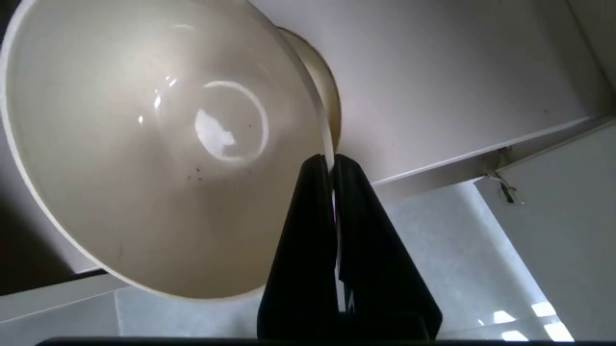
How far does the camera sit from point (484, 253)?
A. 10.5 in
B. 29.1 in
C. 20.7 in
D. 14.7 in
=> C.
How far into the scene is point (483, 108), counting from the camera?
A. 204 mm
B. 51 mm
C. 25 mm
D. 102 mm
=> A.
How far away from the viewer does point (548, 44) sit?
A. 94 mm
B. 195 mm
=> B.
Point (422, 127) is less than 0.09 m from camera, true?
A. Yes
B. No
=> B.
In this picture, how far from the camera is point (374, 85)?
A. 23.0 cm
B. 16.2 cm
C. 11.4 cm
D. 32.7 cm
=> A.
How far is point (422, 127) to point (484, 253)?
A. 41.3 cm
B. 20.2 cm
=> A.
